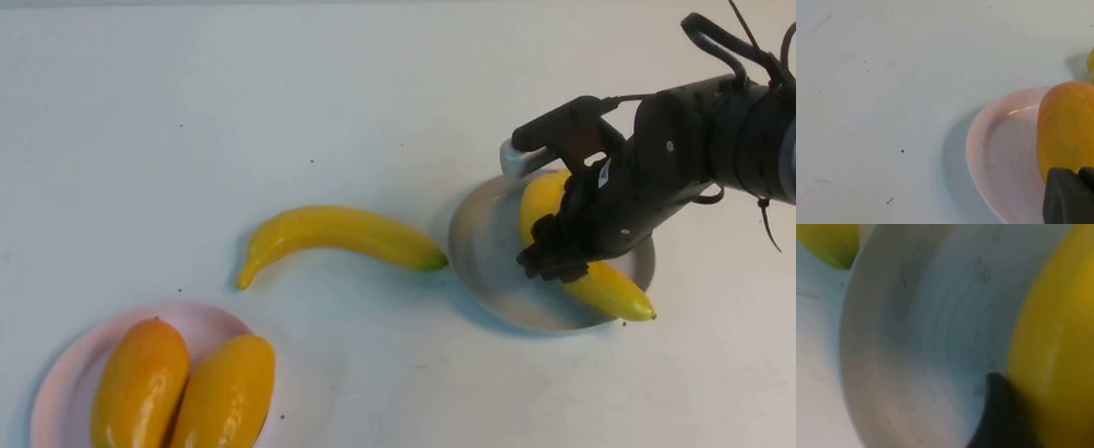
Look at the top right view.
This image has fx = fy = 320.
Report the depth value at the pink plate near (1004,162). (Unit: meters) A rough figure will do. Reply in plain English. I'd say 0.27 metres.
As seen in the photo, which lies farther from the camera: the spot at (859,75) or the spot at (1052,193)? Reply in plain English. The spot at (859,75) is further away.
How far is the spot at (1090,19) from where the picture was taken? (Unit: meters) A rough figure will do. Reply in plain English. Roughly 0.49 metres from the viewpoint.
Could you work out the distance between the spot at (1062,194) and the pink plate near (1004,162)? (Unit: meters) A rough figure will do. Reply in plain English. Around 0.18 metres, point to point.
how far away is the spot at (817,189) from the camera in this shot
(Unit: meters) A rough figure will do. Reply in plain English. Somewhere near 0.26 metres.
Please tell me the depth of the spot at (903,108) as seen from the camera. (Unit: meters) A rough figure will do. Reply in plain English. 0.33 metres from the camera.
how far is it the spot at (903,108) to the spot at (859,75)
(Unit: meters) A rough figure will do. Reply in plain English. Somewhere around 0.08 metres.
